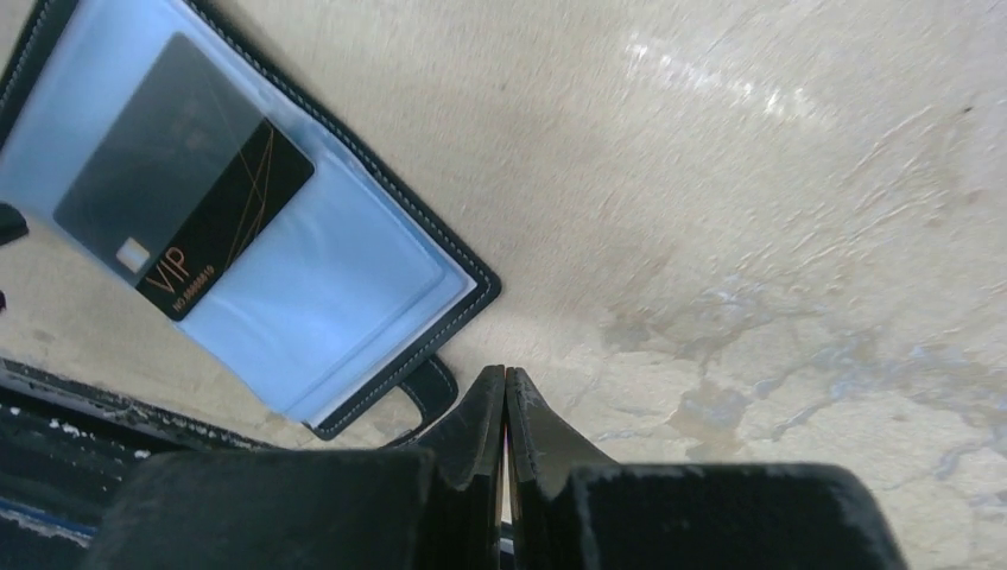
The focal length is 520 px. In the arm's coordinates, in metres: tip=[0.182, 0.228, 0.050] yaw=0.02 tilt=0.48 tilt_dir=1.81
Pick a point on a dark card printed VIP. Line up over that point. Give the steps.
Dark card printed VIP: pixel (194, 172)
Spot straight below the gripper: (521, 324)
Gap right in the image ≈ -0.105 m
Gap up in the image ≈ 0.055 m
Image right, in the arm's axes = (cos(yaw), sin(yaw)) = (cos(0.02), sin(0.02)) = (1.000, 0.020)
Image up, in the arm's axes = (-sin(yaw), cos(yaw)) = (-0.020, 1.000)
Move = gap right × image right + gap up × image up = -0.105 × (1.000, 0.020) + 0.055 × (-0.020, 1.000) = (-0.106, 0.053) m
New position = tip + move = (0.182, 0.228) + (-0.106, 0.053) = (0.076, 0.281) m
Distance to move = √((-0.106)² + 0.053²) = 0.119 m
Already lined up (within 0.02 m)? 0.119 ≥ 0.02, so no
